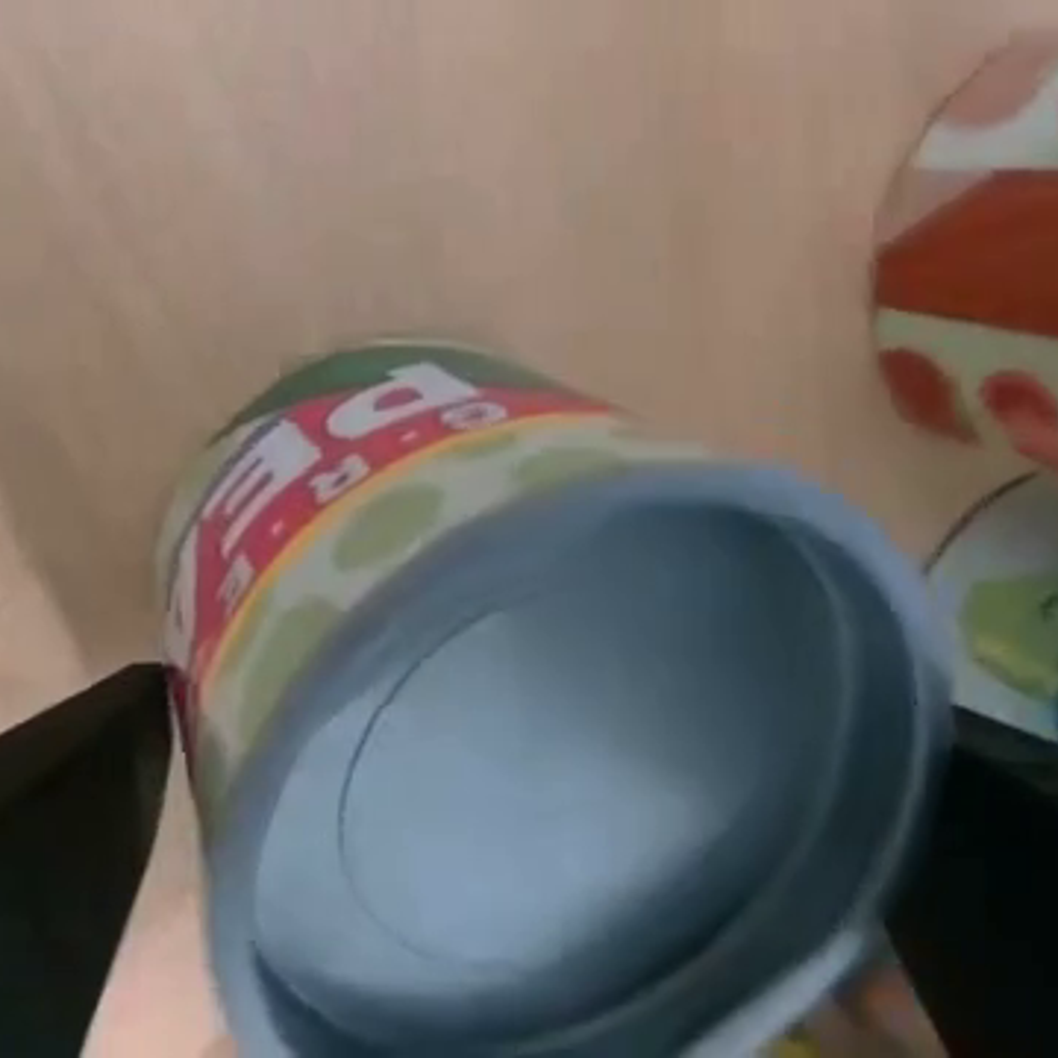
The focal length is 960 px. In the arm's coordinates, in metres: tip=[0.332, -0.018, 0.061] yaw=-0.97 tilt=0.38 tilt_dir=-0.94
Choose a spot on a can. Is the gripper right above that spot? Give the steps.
Can: at (568, 733)
Spot straight below the gripper: (504, 699)
Gap right in the picture ≈ -0.002 m
Gap up in the picture ≈ 0.005 m, after correcting for the viewing angle (in raw pixels, the point is below the landing spot)
Picture right, in the arm's axes = (cos(yaw), sin(yaw)) = (cos(-0.97), sin(-0.97)) = (0.565, -0.825)
Picture up, in the arm's axes = (-sin(yaw), cos(yaw)) = (0.825, 0.565)
Move = gap right · picture right + gap up · picture up = -0.002 · (0.565, -0.825) + 0.005 · (0.825, 0.565) = (0.003, 0.004) m
Goal = tip + move = (0.332, -0.018) + (0.003, 0.004) = (0.335, -0.014) m
Distance to move = √(0.003² + 0.004²) = 0.005 m
Lined up (within 0.02 m)? 0.005 < 0.02, so yes
